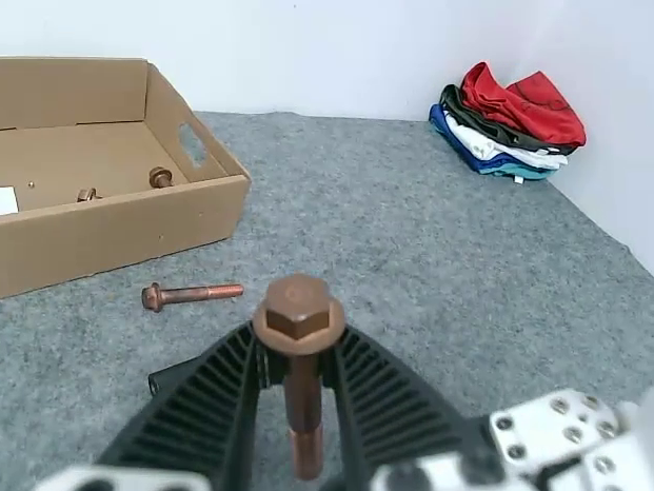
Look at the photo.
Q1. What depth does the camera see the spot at x=201, y=480 at?
(A) 19 millimetres
(B) 76 millimetres
(C) 38 millimetres
A1. (B) 76 millimetres

Q2. Next: the spot at x=320, y=203 or the spot at x=538, y=62, which is closer to the camera?
(A) the spot at x=538, y=62
(B) the spot at x=320, y=203
A2. (B) the spot at x=320, y=203

Q3. i need the depth for the spot at x=107, y=293
(A) 667 millimetres
(B) 1315 millimetres
(C) 338 millimetres
(D) 2594 millimetres
A3. (C) 338 millimetres

